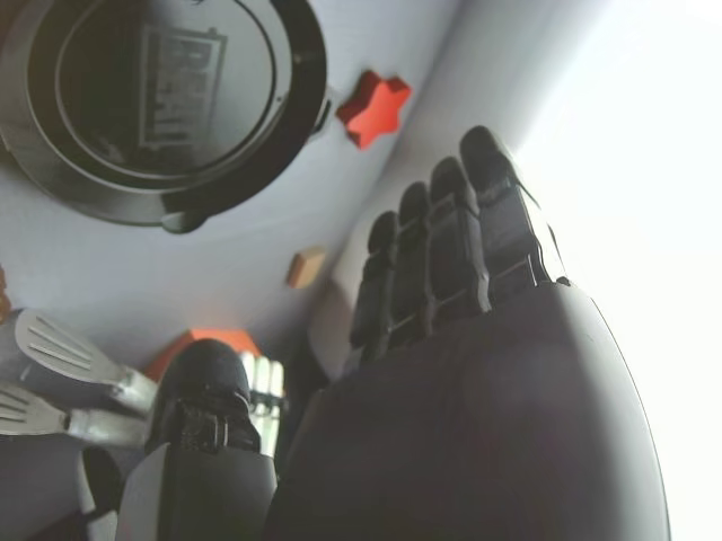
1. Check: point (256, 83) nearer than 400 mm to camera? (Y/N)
Y
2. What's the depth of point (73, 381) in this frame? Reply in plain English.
About 306 mm.
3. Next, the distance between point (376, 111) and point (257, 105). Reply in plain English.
I'd say 86 mm.
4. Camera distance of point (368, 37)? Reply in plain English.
Around 223 mm.
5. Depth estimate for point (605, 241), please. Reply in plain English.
Roughly 292 mm from the viewpoint.
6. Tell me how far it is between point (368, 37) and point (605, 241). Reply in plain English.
Close to 231 mm.
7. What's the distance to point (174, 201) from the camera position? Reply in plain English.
212 mm, roughly.
